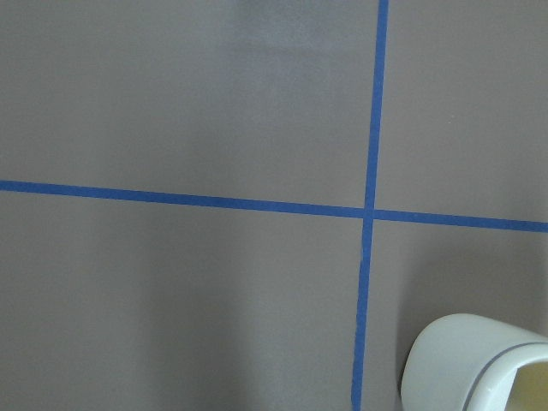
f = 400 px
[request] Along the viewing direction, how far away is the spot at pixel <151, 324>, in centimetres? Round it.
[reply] ~38 centimetres
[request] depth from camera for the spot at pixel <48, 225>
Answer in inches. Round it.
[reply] ~15 inches
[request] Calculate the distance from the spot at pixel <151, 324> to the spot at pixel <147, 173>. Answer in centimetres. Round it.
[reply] ~15 centimetres
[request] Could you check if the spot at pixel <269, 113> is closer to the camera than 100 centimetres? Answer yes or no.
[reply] yes
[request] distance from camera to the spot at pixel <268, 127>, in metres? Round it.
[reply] ~0.39 metres
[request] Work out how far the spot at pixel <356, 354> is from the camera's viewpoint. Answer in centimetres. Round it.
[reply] ~38 centimetres
